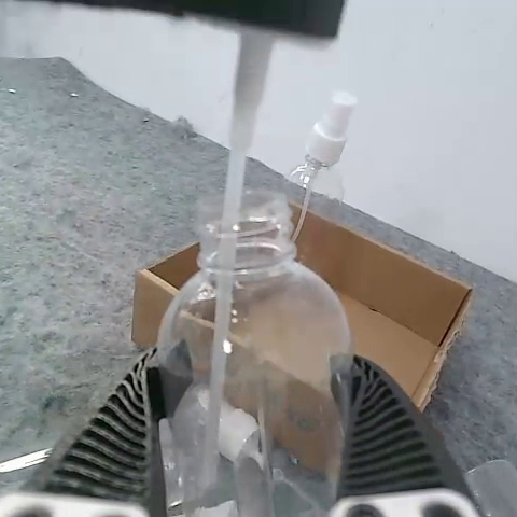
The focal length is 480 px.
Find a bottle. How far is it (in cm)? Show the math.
Location: (287, 347)
Opposite edges: (157, 354), (351, 354)
Size in the image = 351 - 157 = 194 px
Physical size ≈ 4.7 cm
Depth = focal length * physical size / size in the image = 480 * 4.7 / 194 = 11.6 cm
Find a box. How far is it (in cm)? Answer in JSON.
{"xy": [404, 307], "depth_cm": 36.4}
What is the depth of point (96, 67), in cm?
63.7
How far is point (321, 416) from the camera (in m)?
0.11
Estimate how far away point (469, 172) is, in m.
0.45
